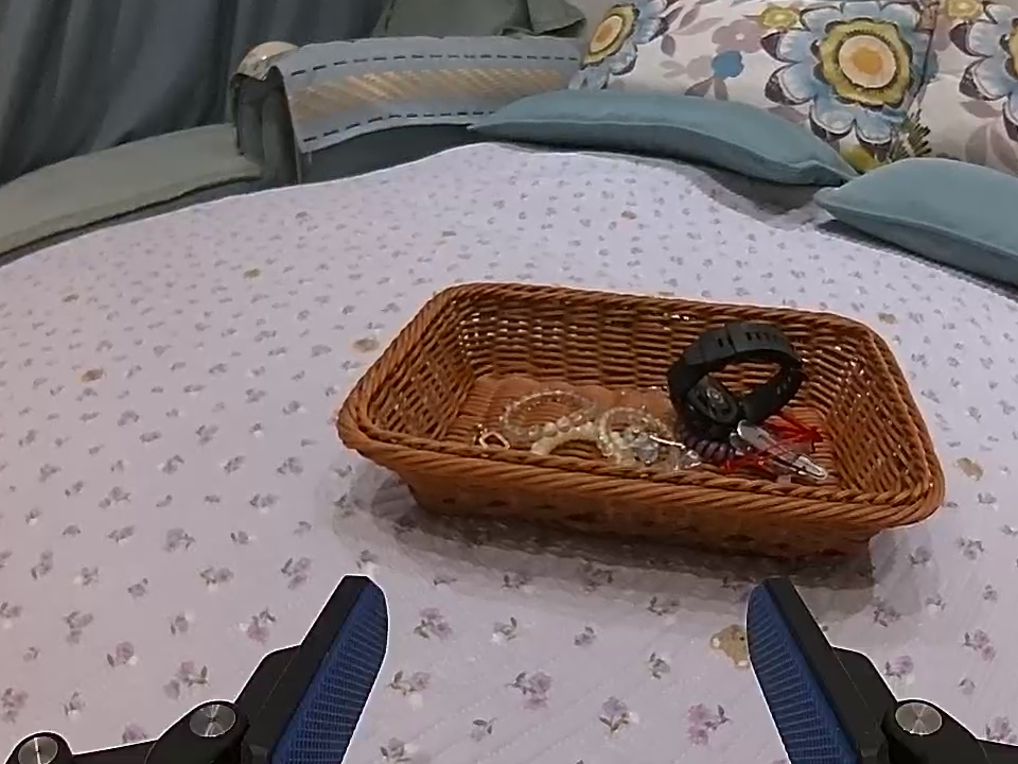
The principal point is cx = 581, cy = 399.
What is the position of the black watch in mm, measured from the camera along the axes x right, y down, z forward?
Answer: (72, -6, 348)
